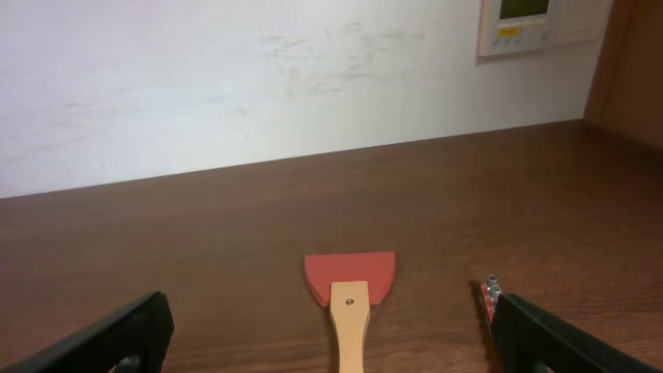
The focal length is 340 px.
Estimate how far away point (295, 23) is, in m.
0.529
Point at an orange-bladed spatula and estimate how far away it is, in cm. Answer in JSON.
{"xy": [348, 278], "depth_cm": 33.0}
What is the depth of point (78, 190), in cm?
60.6
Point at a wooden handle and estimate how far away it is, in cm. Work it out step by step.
Position in the image: (348, 302)
Endpoints: (335, 326), (367, 326)
Size in pixels = 367 - 335 = 32 px
Actual size: about 2.6 cm
Depth = focal length * actual size / size in pixels = 340 * 2.6 / 32 = 27.6 cm
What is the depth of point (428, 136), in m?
0.644
